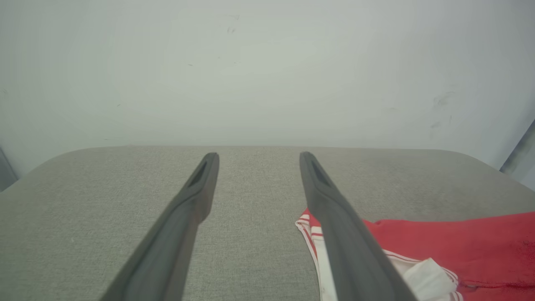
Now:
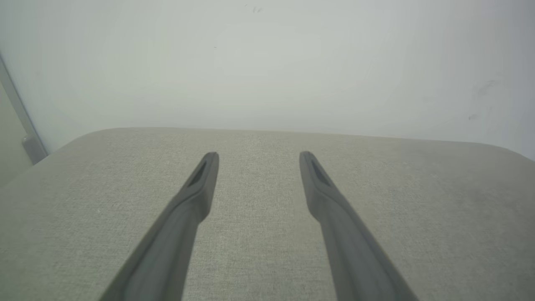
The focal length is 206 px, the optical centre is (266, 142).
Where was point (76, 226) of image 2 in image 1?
[50, 257]
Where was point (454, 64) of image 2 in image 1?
[415, 78]
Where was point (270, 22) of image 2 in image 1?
[243, 42]
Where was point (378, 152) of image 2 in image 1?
[347, 164]
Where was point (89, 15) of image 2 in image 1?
[59, 34]
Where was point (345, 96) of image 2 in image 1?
[317, 110]
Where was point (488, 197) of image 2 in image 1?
[445, 204]
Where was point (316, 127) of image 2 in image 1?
[292, 139]
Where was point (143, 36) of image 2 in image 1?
[117, 55]
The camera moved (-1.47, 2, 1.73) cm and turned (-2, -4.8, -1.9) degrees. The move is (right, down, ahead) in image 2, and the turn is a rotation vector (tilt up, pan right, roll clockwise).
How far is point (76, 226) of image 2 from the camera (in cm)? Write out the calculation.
Same point in image 1: (50, 257)
Lens distortion: too large to triangulate
Depth by eye ≈ 22.8 cm
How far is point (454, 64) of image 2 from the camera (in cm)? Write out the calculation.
Same point in image 1: (415, 78)
Lens distortion: too large to triangulate
Depth by eye ≈ 57.9 cm
